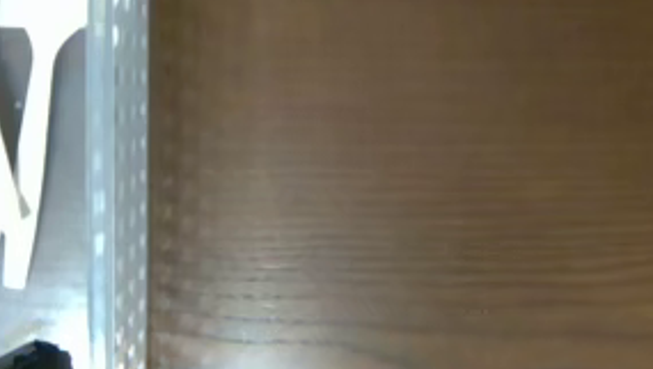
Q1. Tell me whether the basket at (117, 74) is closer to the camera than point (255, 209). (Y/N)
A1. Y

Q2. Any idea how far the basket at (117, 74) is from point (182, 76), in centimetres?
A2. 6.3 cm

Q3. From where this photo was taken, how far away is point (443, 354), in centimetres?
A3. 34.1 cm

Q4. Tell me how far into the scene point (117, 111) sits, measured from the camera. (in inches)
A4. 10.6 in

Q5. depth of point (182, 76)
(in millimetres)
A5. 327 mm

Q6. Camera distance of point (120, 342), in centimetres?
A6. 28.5 cm

